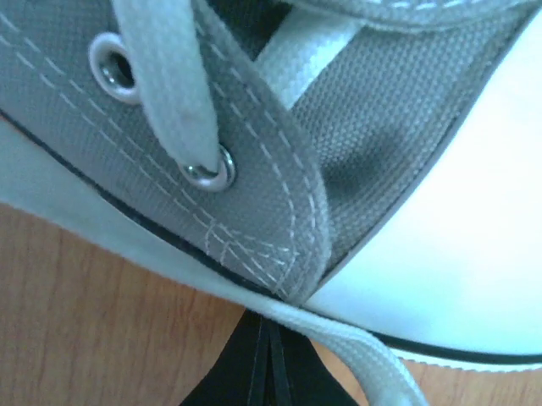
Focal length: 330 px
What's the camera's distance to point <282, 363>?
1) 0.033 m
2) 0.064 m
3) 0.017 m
2) 0.064 m
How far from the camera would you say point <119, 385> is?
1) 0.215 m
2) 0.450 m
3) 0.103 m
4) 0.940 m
3) 0.103 m
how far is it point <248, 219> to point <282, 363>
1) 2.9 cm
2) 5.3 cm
1) 2.9 cm
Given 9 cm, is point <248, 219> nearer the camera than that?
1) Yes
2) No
1) Yes
